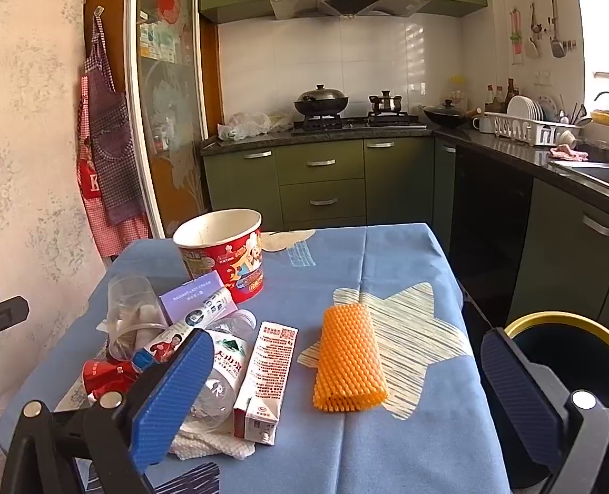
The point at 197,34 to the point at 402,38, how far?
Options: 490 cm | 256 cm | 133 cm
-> 133 cm
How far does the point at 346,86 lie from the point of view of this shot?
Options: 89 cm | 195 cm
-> 195 cm
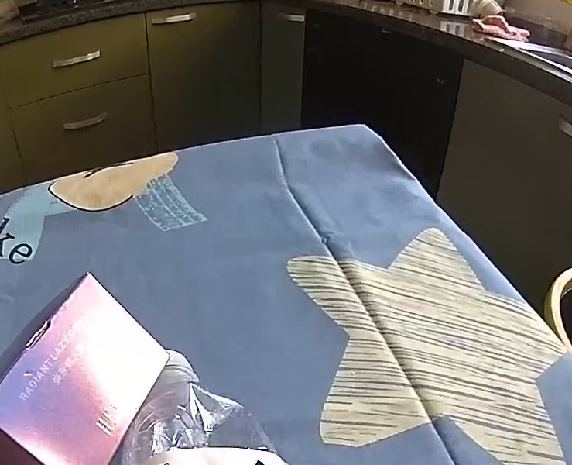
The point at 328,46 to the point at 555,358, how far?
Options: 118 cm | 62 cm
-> 118 cm
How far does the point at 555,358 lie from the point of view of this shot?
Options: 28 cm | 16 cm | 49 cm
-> 28 cm
